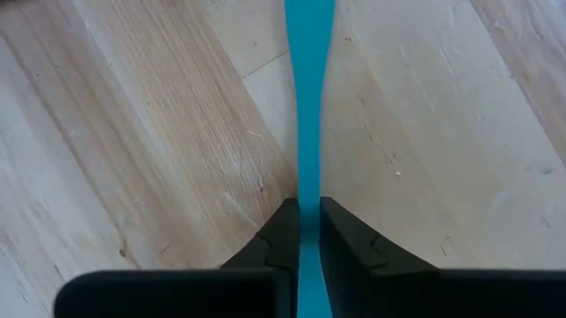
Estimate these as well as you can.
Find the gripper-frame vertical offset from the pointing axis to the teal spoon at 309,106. Go 38mm up.
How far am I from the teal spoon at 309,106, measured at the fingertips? Distance is 40mm.
